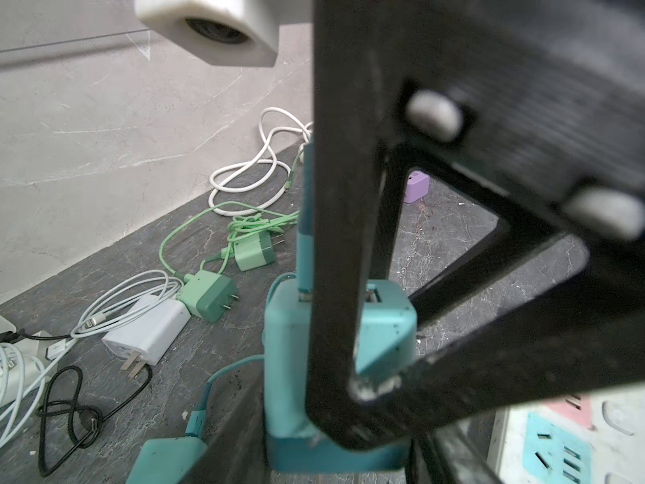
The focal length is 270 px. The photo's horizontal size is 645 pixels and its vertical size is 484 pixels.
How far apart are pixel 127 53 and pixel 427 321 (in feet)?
1.63

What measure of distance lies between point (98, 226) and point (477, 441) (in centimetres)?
52.4

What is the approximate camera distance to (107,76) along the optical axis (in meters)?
0.37

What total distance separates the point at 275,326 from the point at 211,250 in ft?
1.11

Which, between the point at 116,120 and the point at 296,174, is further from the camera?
the point at 296,174

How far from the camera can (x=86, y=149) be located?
0.39 metres

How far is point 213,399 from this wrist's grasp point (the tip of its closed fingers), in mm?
192

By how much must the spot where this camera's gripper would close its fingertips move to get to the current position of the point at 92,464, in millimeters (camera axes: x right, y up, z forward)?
(-176, -108, 126)

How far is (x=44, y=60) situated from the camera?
1.086 feet

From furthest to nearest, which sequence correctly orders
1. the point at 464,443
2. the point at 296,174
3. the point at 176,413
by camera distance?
the point at 296,174
the point at 176,413
the point at 464,443

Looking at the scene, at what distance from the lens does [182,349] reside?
0.28m

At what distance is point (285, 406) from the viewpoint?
0.07 m

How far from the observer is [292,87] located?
0.59 m

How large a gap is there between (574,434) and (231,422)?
0.22 metres

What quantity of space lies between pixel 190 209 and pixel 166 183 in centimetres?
6.7

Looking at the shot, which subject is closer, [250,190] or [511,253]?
[511,253]

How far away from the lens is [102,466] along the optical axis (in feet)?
0.72

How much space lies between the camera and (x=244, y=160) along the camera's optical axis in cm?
56.5

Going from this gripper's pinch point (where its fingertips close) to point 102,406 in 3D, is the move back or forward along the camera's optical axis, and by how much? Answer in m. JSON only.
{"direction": "forward", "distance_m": 0.157}

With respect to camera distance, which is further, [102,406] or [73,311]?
[73,311]

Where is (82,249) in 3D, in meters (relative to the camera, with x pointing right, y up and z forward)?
(-0.348, -0.008, 0.422)

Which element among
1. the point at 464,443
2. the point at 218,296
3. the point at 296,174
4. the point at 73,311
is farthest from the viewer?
the point at 296,174

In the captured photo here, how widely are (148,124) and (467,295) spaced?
0.50 m

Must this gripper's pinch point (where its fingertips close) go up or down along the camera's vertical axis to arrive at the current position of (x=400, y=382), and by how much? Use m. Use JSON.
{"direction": "up", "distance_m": 0.021}

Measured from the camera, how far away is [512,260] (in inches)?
3.09

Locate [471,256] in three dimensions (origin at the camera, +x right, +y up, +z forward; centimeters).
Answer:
(4.8, -0.4, 8.4)

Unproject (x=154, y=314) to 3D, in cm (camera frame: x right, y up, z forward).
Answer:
(-16.1, -6.4, 27.6)
